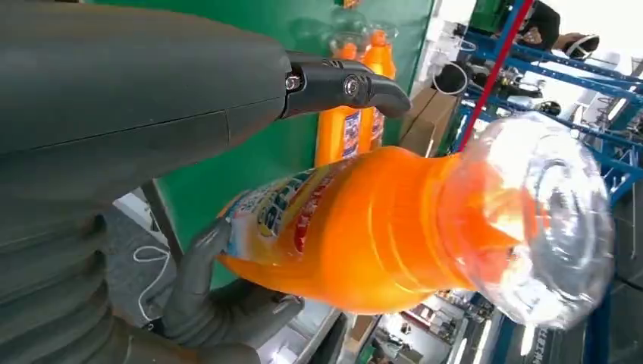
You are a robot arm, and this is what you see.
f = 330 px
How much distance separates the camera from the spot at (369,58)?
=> 553 mm
